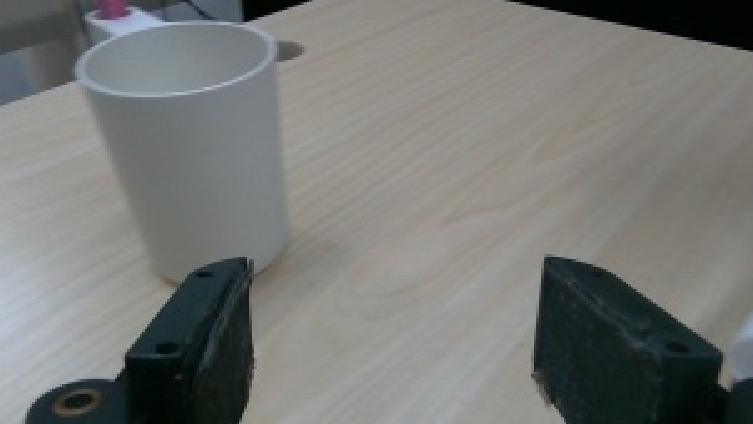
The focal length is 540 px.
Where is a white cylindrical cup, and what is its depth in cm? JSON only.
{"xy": [218, 208], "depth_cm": 21.6}
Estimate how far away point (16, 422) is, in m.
0.198
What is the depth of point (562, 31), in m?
0.493
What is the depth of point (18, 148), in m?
0.355
